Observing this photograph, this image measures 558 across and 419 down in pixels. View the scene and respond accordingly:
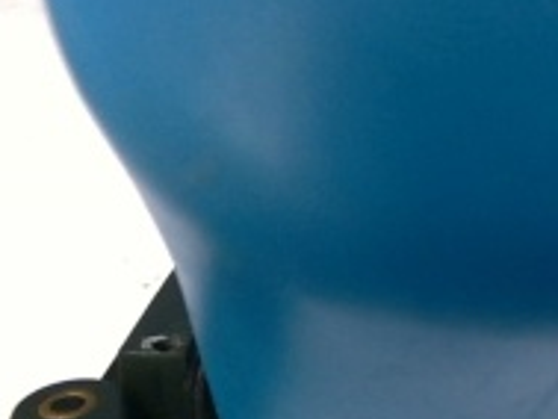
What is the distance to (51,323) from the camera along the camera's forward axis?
8.44 inches

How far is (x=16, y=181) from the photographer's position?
26.4 centimetres

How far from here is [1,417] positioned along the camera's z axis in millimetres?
192

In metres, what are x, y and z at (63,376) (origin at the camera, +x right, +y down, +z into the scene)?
(-0.065, 0.051, 0.199)

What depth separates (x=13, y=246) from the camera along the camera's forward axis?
0.24 m

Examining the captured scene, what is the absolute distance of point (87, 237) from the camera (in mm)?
240

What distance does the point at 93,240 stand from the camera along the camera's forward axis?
0.24 metres

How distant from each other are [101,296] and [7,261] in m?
0.04

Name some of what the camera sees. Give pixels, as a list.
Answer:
- bottle (494, 196)

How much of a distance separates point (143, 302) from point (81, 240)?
0.130 ft

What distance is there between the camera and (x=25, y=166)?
0.27 meters

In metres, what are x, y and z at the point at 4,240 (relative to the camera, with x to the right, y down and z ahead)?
(-0.099, 0.012, 0.242)

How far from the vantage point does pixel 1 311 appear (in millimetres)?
220

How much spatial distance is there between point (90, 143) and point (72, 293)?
7.9 cm
